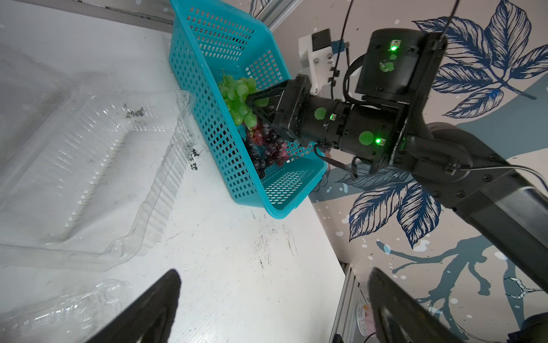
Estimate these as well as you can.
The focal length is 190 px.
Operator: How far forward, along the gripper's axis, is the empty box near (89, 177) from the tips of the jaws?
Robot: 13.0 centimetres
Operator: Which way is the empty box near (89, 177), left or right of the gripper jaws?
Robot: left
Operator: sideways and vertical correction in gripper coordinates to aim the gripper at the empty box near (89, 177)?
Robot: left 21.1 centimetres; down 2.1 centimetres
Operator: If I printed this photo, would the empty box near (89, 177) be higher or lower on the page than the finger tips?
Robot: higher
